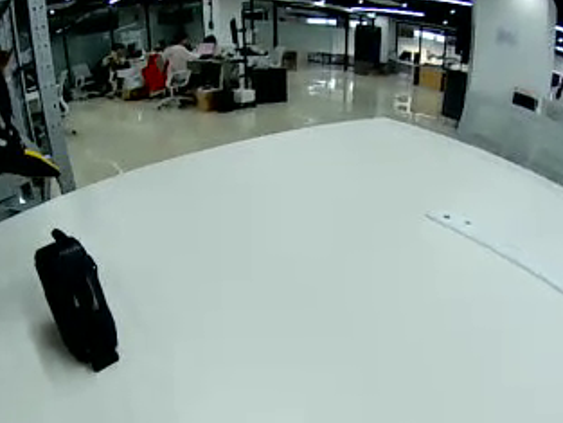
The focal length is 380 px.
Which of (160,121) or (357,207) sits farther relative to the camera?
(160,121)

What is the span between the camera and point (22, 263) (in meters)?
0.39

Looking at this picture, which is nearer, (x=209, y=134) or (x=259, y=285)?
(x=259, y=285)

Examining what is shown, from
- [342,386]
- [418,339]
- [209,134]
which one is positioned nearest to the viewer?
[342,386]

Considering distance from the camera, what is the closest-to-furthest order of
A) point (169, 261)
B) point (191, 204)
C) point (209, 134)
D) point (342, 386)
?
point (342, 386)
point (169, 261)
point (191, 204)
point (209, 134)

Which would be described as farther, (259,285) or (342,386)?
(259,285)

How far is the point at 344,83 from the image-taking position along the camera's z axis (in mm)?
5799

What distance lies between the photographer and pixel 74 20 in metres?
5.42

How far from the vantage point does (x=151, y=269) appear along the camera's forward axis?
15.27 inches

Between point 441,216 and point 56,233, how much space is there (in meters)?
0.56

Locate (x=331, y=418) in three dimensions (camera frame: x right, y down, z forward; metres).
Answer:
(0.039, 0.140, 0.233)

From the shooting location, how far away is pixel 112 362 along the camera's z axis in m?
0.26

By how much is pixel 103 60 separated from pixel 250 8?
2.65 metres

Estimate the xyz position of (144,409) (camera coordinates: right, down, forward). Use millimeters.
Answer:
(-95, 137, 228)

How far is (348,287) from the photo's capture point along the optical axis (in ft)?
1.23

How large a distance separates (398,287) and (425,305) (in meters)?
0.04

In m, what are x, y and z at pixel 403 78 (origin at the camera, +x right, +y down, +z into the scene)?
(2.163, -2.424, 6.216)

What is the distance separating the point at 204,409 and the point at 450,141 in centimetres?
103.9

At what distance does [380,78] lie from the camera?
20.375 ft

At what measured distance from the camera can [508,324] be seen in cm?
33.4

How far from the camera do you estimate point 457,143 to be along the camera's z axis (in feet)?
3.40

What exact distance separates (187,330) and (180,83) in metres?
5.11

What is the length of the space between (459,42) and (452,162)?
6061mm
